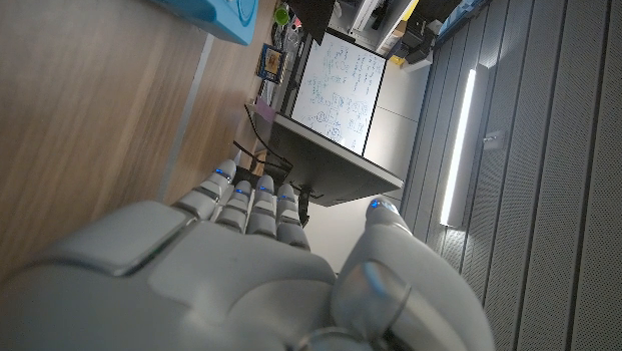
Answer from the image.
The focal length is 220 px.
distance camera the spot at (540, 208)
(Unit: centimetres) 123.6 cm
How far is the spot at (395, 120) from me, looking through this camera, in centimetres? 259.3 cm
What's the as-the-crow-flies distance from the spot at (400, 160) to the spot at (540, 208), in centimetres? 138.4 cm
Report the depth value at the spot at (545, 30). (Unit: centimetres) 150.6 cm
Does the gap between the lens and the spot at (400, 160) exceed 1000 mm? yep
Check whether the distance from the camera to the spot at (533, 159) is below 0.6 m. nope
